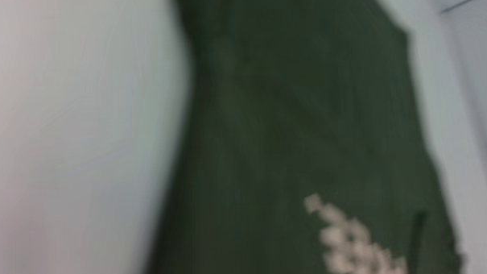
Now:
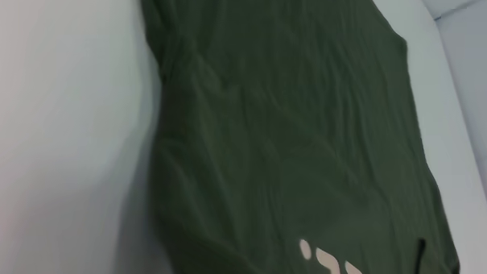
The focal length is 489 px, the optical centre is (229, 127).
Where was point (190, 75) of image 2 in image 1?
[215, 55]
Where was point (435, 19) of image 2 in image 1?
[440, 12]
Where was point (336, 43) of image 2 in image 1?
[340, 33]
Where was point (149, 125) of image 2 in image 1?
[183, 94]
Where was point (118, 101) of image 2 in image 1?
[159, 74]
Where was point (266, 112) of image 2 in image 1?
[279, 90]
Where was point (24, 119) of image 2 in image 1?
[93, 84]
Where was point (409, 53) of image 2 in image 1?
[412, 44]
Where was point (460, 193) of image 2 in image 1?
[460, 175]
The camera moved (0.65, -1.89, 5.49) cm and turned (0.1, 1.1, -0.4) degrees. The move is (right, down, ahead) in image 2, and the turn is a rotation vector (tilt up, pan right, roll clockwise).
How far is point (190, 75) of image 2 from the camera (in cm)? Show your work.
Same point in image 1: (215, 55)
Lens distortion: small
Without the rotation = (215, 55) rotated by (-0.1, -1.1, 0.4) degrees = (206, 56)
Disparity in y = 56 - 75 = -19 px
Pixels from centre = 56 - 127 = -71 px
Depth = (focal length · move down - pixels from centre · move ahead) / disparity = (489 · (-1.89) - (-71) · 5.49) / (-19) = (-924.21 - (-389.79)) / (-19) = -534.42 / (-19) = 28.1 cm
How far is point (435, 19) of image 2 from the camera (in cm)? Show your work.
Same point in image 1: (440, 12)
Lens distortion: small
Without the rotation = (440, 12) rotated by (-0.1, -1.1, 0.4) degrees = (430, 15)
Disparity in x = 430 - 435 = -5 px, too small to triangulate
Estimated depth ≈ 115.6 cm
